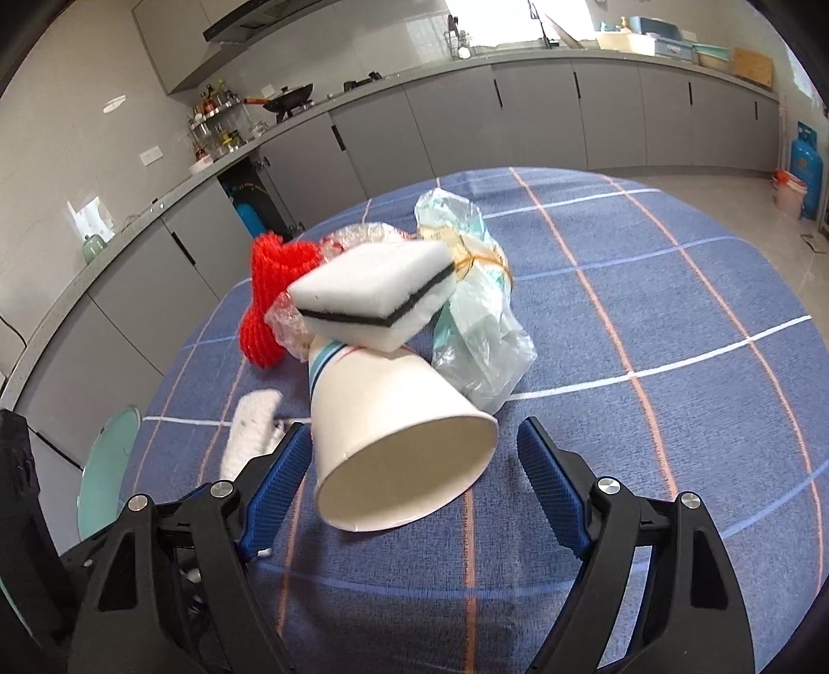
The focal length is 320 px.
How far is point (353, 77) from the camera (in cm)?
146.4
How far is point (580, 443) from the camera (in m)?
0.122
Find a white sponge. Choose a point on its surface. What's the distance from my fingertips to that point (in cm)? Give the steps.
Where the fingertips would meet: pixel (413, 428), depth ≈ 12.9 cm
White sponge: pixel (373, 301), depth ≈ 11.2 cm
Forward = object depth - fingertip depth = 11.2 - 12.9 = -1.7 cm
Right of the fingertips ≈ -1.4 cm
Down from the fingertips ≈ -5.0 cm
Distance = sqrt(forward^2 + right^2 + down^2) = sqrt((-1.7)^2 + (-1.4)^2 + (-5.0)^2) = 5.5 cm
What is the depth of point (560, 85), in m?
1.047
